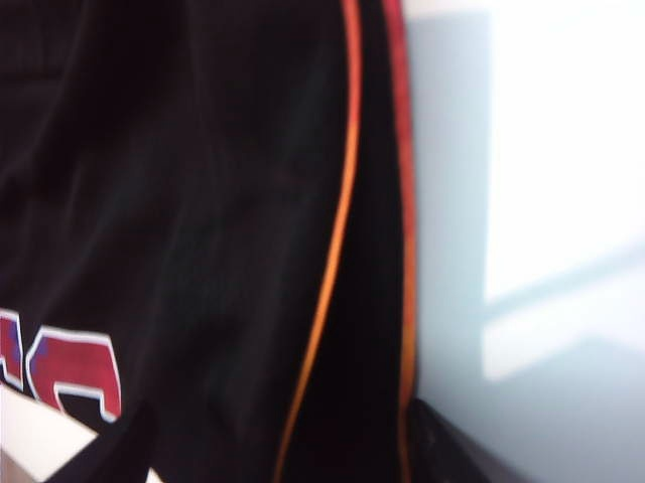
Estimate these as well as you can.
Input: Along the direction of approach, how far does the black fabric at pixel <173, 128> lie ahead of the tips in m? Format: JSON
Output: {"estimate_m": 0.079}
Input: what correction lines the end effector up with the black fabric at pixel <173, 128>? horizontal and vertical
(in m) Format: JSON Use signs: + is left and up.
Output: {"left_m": 0.042, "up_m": 0.036}
